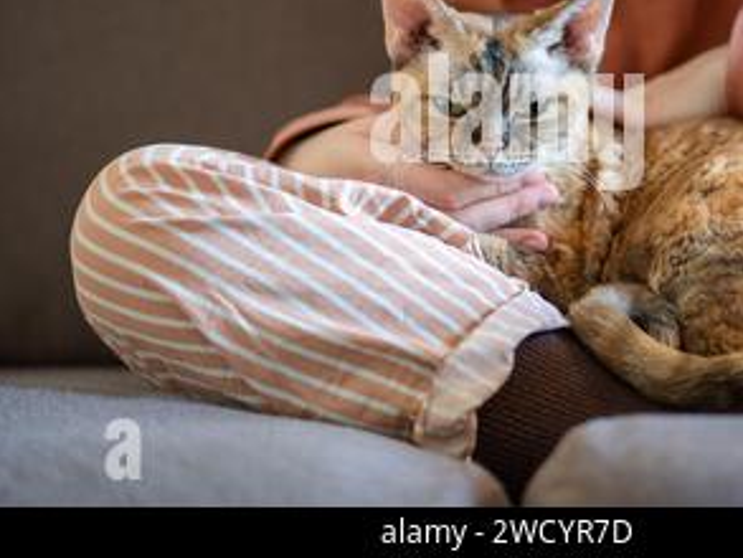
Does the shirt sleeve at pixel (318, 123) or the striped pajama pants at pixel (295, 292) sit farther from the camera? shirt sleeve
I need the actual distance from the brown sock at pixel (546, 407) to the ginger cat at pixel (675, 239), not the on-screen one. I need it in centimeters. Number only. 15.5
